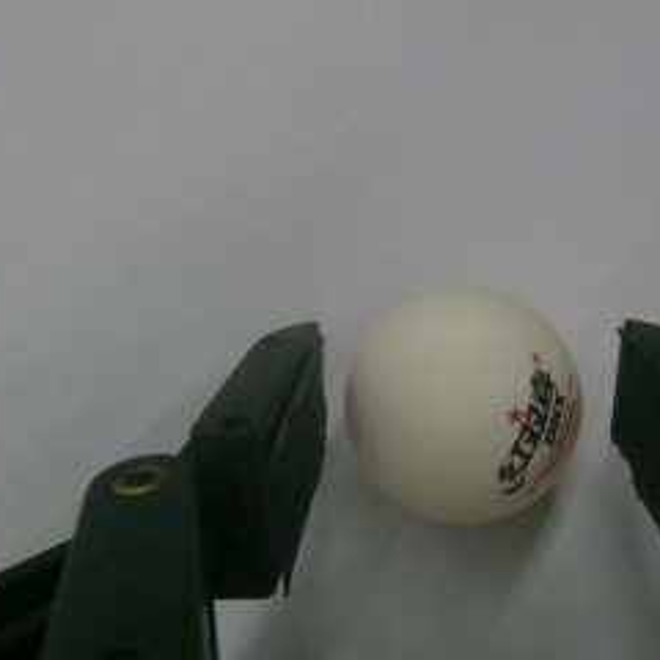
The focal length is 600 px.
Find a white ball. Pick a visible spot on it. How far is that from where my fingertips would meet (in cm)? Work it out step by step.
Where the fingertips would meet: pixel (463, 370), depth ≈ 11.4 cm
White ball: pixel (463, 397), depth ≈ 7.8 cm
Forward = object depth − fingertip depth = 7.8 − 11.4 = -3.6 cm
Right of the fingertips ≈ -0.3 cm
Down from the fingertips ≈ 0.1 cm
Total distance = √(forward² + right² + down²) = √((-3.6)² + (-0.3)² + 0.1²) = 3.6 cm
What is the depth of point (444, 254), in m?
0.153
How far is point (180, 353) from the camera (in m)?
0.129
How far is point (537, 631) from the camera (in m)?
0.103
